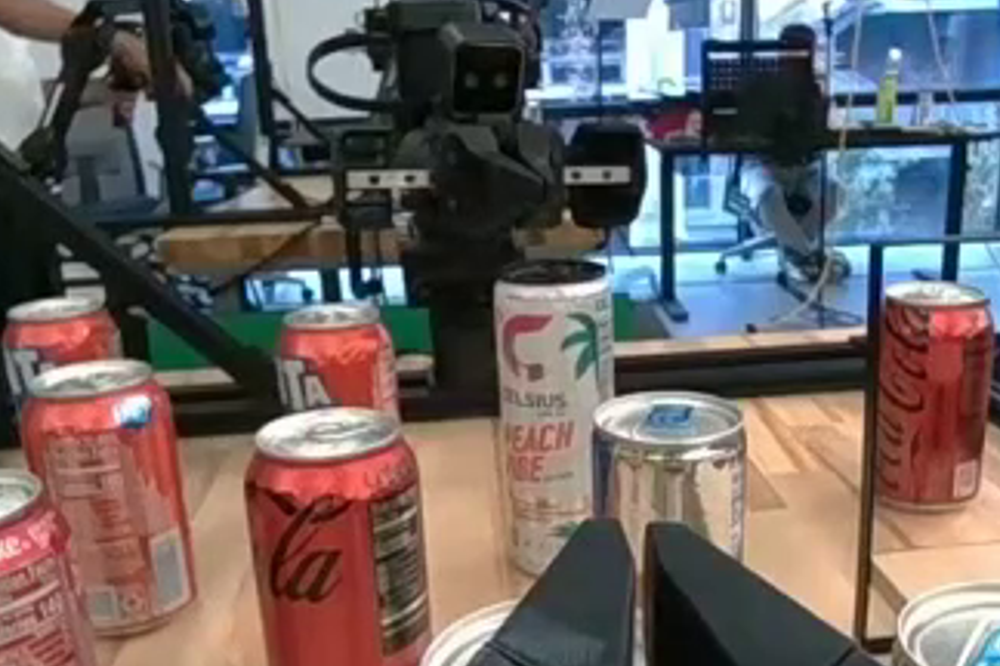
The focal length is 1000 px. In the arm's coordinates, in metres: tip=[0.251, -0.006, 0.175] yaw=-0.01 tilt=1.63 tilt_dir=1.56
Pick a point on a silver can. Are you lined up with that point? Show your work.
Silver can: pixel (671, 485)
Going straight down, the gripper lands: below the picture
Error right in the picture ≈ 0.022 m
Error up in the picture ≈ 0.200 m
Picture right, in the arm's axes = (cos(yaw), sin(yaw)) = (cos(-0.01), sin(-0.01)) = (1.000, -0.010)
Picture up, in the arm's axes = (-sin(yaw), cos(yaw)) = (0.010, 1.000)
Move = error right × picture right + error up × picture up = 0.022 × (1.000, -0.010) + 0.200 × (0.010, 1.000) = (0.024, 0.200) m
Target = tip + move = (0.251, -0.006) + (0.024, 0.200) = (0.275, 0.194) m
Distance to move = √(0.024² + 0.200²) = 0.201 m
Lined up (within 0.02 m)? 0.201 ≥ 0.02, so no
